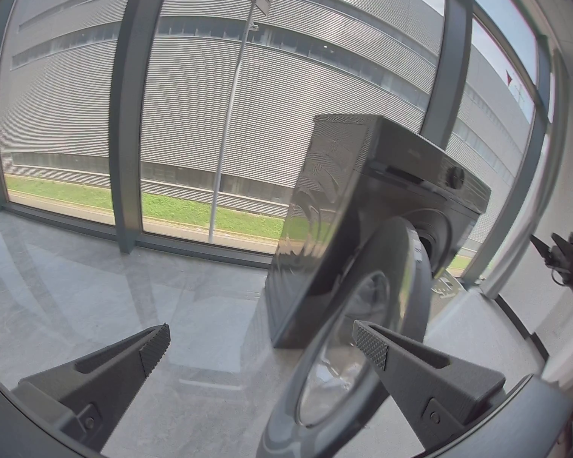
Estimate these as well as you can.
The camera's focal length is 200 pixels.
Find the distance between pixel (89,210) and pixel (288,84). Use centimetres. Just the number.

129.8

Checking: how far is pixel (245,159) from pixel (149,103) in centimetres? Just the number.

53.9

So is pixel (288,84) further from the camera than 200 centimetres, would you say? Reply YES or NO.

NO

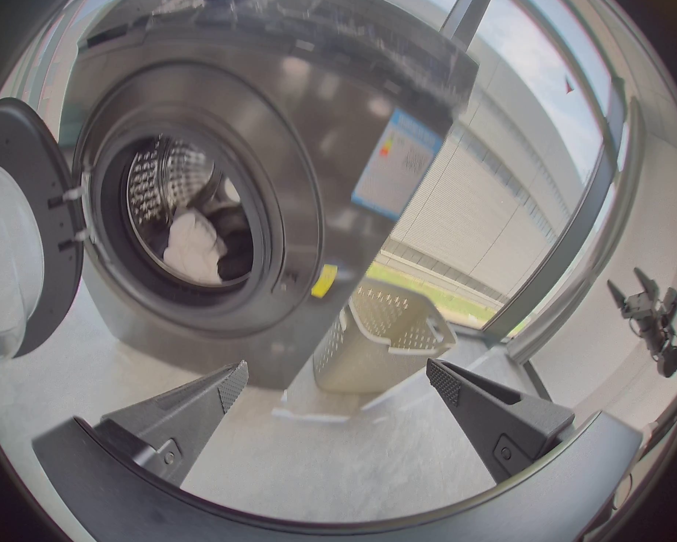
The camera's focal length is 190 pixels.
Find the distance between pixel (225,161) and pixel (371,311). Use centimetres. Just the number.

65.1

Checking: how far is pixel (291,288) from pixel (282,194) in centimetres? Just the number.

13.7

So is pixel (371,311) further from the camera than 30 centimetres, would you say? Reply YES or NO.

YES

